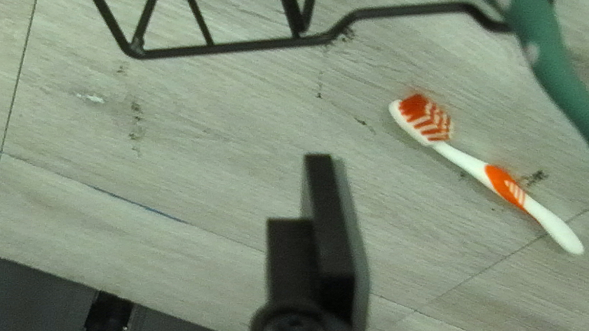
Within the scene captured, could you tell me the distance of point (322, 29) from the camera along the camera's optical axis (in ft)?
1.123

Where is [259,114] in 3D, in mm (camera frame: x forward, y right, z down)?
(398, -19, -27)

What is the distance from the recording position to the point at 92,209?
50.7 centimetres

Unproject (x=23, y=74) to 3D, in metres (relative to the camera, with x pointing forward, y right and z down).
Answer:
(0.402, -0.146, -0.049)

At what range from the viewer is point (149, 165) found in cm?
45.3

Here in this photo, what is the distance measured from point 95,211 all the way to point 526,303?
297 mm

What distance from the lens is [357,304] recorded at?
114 mm

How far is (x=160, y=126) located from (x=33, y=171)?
0.116 metres

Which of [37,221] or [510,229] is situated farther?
[37,221]

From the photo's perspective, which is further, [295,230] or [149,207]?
[149,207]

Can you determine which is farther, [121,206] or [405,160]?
[121,206]

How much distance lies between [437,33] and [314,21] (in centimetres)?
5.4

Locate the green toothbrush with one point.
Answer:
[524,8]

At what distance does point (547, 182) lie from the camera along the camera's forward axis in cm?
40.6

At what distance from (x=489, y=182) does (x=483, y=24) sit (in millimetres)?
109

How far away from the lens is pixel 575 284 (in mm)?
483

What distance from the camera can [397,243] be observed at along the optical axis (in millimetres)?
479

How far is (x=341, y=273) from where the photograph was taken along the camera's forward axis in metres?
0.111
